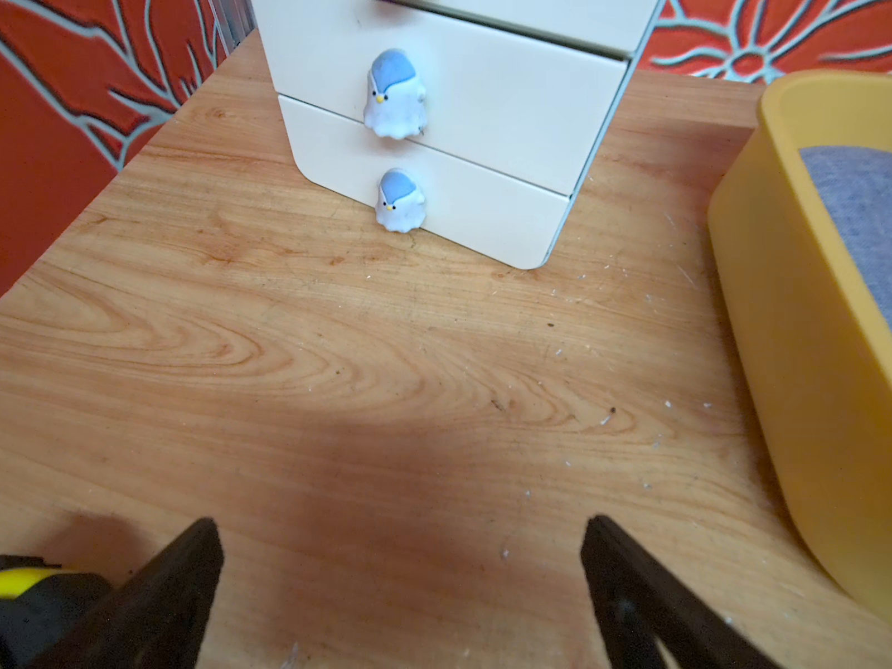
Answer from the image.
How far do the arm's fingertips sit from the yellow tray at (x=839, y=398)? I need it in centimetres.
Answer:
15 cm
